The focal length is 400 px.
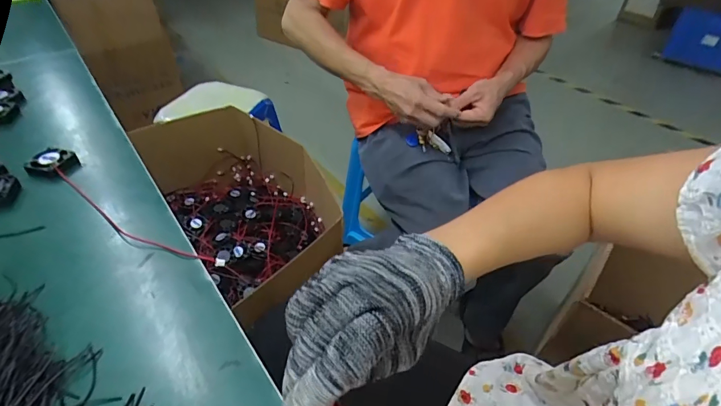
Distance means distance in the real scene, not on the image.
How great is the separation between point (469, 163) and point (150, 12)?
158.9 cm

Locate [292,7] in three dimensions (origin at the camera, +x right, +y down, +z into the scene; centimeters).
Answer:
(-13.9, -39.9, 80.5)

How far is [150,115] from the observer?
6.178ft

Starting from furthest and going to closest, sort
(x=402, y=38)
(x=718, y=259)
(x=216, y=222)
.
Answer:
(x=216, y=222) → (x=402, y=38) → (x=718, y=259)

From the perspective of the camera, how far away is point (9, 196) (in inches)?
17.06

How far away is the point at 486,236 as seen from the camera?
293mm

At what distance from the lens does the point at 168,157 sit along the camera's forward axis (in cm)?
95.0

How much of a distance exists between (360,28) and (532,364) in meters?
0.712

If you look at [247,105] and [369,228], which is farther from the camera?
[369,228]

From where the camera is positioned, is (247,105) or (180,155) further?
(247,105)

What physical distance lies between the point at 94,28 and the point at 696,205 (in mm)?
2006

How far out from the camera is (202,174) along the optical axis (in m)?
1.013

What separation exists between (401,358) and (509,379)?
279 millimetres

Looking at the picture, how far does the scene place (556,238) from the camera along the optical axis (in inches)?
12.80

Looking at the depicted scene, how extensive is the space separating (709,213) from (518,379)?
0.295 meters

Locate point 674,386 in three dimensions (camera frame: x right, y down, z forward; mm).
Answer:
(163, 95, 205)

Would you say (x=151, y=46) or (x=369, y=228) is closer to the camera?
(x=369, y=228)

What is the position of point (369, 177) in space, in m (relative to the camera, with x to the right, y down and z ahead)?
(0.019, -0.053, 0.806)

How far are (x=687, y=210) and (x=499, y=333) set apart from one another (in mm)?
886

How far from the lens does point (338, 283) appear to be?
206mm

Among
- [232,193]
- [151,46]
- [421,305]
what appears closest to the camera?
[421,305]

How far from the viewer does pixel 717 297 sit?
0.674ft

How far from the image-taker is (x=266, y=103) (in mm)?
1229
